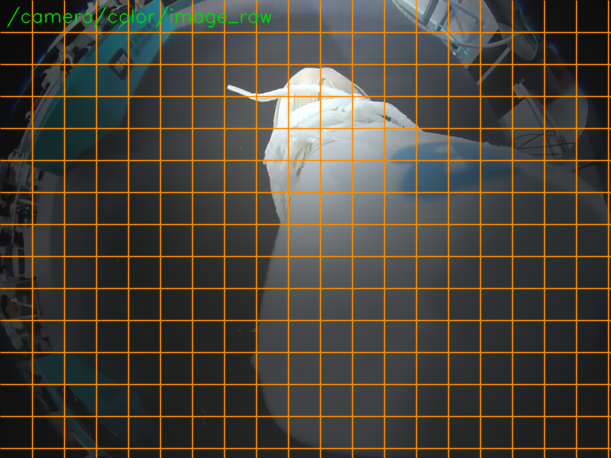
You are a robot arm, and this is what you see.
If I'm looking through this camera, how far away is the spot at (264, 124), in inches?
7.1 inches
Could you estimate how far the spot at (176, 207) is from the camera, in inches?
6.7 inches
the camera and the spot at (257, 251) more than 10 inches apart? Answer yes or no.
no
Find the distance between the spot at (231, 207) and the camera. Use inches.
6.7 inches
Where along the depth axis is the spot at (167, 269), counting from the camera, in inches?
6.5 inches
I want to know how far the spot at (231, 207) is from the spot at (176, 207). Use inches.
2.5 inches
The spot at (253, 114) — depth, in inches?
7.1 inches
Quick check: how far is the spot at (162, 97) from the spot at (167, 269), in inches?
9.6 inches
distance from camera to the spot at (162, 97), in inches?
7.4 inches
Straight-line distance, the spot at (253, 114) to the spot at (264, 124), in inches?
0.8 inches
